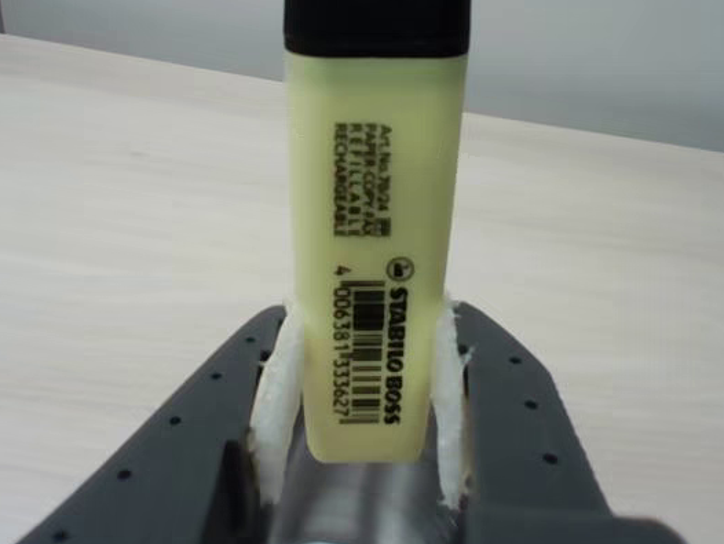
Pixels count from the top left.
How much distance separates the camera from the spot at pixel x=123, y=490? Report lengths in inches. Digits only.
2.5
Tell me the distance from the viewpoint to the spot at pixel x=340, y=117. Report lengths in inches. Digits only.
3.6
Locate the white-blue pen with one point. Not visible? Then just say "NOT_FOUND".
NOT_FOUND
